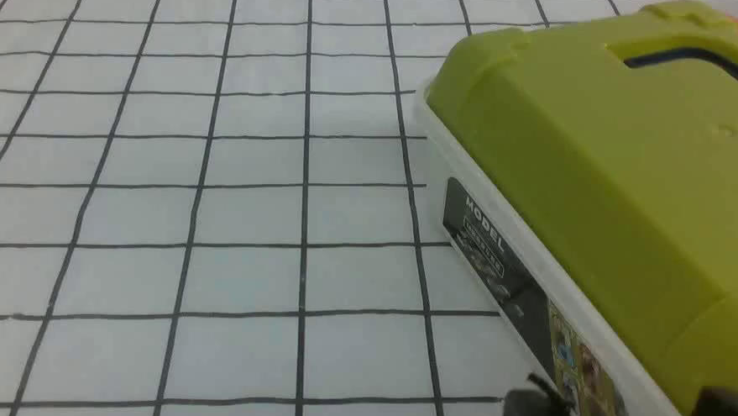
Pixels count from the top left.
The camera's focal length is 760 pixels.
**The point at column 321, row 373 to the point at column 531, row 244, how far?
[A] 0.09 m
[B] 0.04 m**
[A]

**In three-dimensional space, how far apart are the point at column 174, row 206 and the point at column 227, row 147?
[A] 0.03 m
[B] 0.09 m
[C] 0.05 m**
[C]

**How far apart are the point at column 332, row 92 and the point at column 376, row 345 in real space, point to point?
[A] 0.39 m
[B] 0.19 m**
[B]

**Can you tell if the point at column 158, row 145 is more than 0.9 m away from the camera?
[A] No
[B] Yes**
[A]

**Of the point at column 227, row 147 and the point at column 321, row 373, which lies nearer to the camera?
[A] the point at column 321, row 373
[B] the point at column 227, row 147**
[A]

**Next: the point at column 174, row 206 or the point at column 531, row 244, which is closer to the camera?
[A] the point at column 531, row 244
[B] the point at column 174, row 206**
[A]

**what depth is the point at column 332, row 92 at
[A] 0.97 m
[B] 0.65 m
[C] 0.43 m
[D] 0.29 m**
[C]

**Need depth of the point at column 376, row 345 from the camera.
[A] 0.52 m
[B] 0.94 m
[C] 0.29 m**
[C]

